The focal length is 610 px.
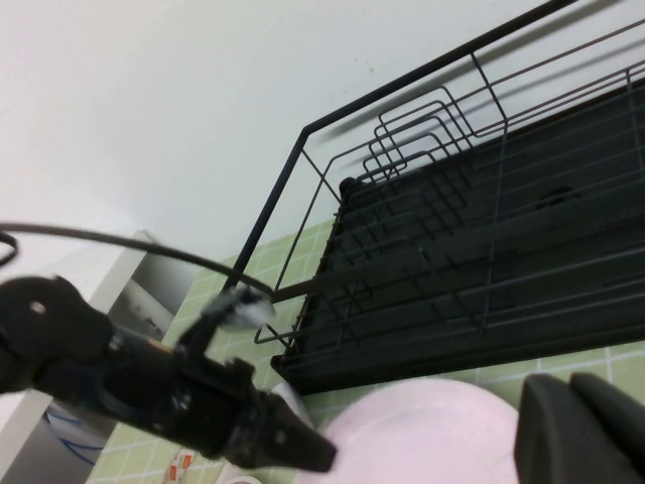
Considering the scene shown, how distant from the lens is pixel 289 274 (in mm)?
767

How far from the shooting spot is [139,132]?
835 mm

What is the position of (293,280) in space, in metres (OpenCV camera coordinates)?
(-0.033, 0.032, 0.752)

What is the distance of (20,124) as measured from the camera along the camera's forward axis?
885 mm

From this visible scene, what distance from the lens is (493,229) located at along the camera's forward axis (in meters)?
0.381

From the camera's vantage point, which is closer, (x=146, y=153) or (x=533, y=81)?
(x=533, y=81)

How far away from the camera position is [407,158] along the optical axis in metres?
0.707

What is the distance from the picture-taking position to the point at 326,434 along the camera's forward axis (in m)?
0.514

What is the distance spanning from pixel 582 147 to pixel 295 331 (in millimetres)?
310

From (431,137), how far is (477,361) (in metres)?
0.313

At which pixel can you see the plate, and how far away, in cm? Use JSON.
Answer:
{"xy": [424, 433], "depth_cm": 45.8}

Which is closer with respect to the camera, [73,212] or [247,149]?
[247,149]

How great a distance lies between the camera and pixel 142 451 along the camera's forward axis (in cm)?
68.0

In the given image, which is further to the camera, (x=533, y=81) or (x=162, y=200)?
(x=162, y=200)

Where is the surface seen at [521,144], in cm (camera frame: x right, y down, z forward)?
(19.8, -10.9, 60.5)

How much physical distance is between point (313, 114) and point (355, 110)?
0.209ft

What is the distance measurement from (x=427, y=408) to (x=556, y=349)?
0.104 m

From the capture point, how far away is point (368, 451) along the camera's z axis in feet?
1.572
